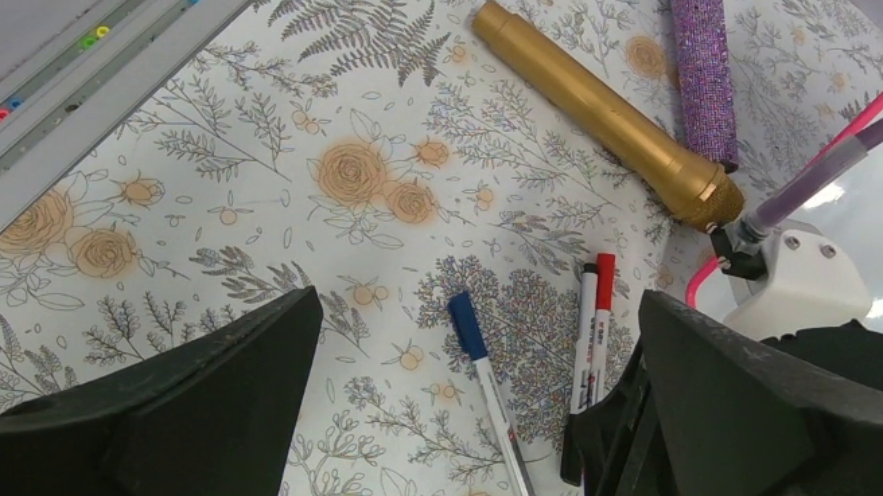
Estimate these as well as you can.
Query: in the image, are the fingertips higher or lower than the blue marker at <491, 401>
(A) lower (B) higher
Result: B
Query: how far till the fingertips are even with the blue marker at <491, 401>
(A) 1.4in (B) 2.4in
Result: B
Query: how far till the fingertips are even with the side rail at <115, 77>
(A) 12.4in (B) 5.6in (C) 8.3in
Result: C
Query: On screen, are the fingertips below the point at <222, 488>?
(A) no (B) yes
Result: A
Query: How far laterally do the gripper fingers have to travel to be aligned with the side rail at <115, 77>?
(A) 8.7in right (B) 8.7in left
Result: B
